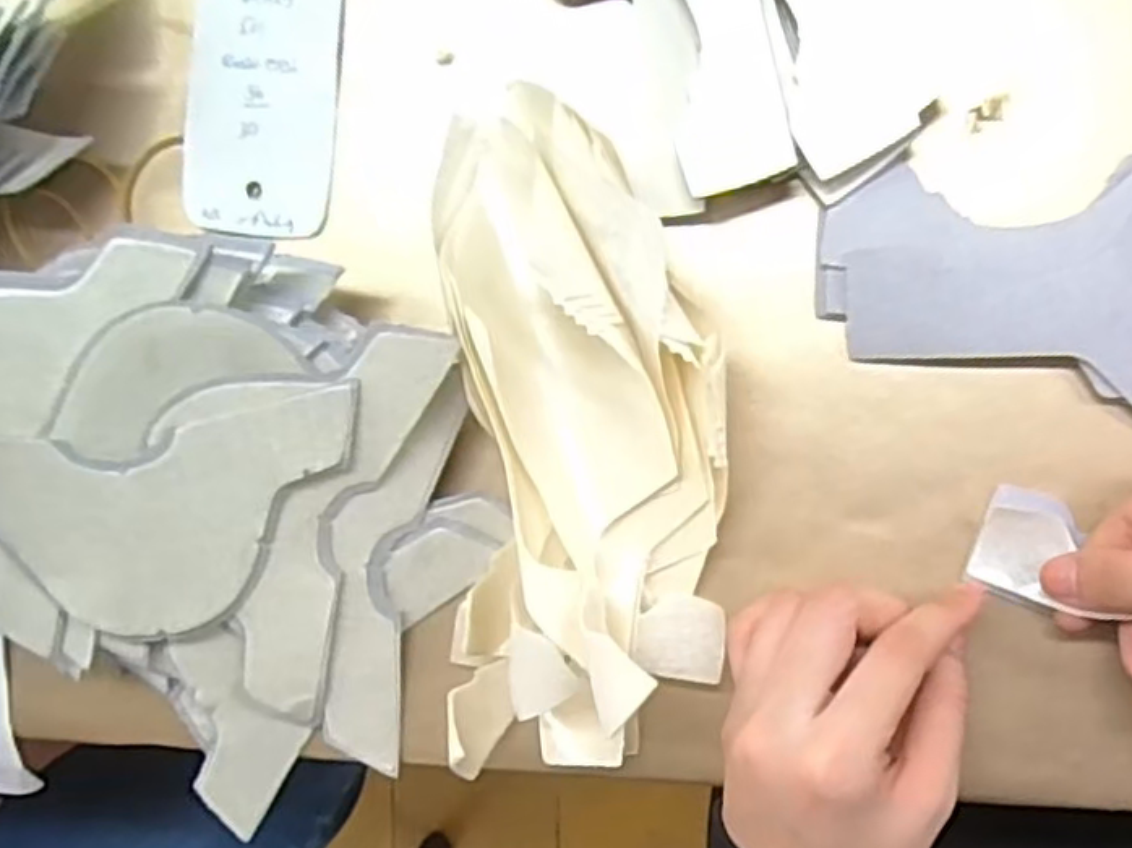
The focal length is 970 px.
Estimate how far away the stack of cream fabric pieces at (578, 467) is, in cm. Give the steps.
Edge pixels: (548, 89), (565, 766)
Actual span ≈ 21.4 cm
Apparent span = √((565 − 548)² + (766 − 89)²) = 677 px
Distance = focal length × actual span / apparent span = 970 × 21.4 / 677 = 30.7 cm
